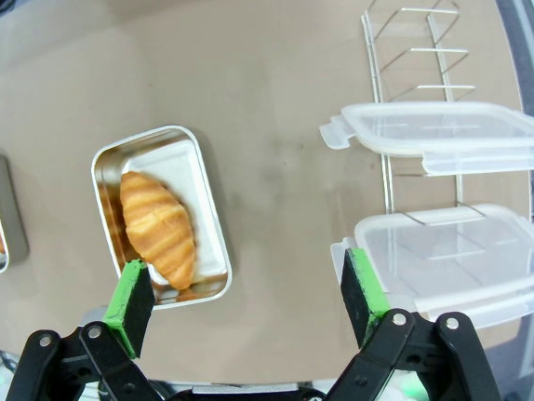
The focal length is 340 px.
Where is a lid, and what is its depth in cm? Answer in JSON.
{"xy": [465, 259], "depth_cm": 24.7}
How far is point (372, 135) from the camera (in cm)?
22.1
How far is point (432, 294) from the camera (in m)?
0.21
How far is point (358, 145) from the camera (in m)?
0.36
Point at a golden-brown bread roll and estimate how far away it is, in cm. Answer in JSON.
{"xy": [159, 231], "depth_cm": 34.6}
